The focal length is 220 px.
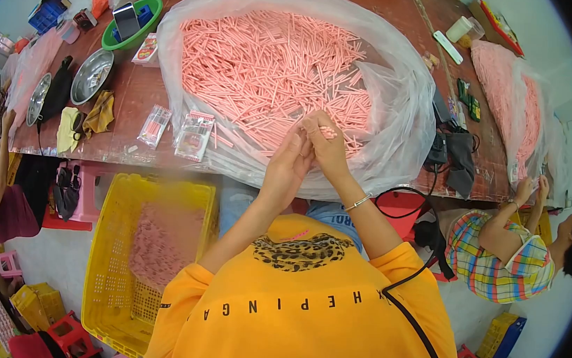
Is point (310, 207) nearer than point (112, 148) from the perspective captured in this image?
No

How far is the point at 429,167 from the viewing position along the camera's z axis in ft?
1.532

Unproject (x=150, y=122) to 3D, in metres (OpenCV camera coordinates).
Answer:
(-0.328, -0.140, 0.434)

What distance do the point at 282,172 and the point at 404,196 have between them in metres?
0.594

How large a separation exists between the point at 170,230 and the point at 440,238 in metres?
1.107

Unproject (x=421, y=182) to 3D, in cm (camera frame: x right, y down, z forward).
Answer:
(34.9, 0.9, 47.1)

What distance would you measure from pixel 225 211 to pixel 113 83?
1.758ft

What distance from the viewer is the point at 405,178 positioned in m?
0.412

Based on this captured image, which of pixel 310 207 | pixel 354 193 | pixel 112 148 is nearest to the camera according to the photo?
pixel 354 193

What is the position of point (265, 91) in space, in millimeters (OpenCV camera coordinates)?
(-44, -197, 451)

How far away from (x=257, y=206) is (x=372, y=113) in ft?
1.053

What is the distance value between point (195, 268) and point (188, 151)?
0.249 metres

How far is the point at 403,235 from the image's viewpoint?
70.4 centimetres

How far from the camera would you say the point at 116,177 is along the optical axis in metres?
0.566

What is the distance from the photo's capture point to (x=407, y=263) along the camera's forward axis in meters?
0.309

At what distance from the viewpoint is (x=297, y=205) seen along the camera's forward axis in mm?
868

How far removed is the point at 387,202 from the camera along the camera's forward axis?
69.9cm

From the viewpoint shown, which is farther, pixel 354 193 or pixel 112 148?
pixel 112 148

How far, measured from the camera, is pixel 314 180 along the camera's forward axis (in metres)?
0.433

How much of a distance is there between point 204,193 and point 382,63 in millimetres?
642

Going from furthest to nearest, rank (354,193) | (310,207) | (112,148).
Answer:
1. (310,207)
2. (112,148)
3. (354,193)

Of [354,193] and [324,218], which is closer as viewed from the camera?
[354,193]

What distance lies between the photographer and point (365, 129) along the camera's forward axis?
1.492 feet
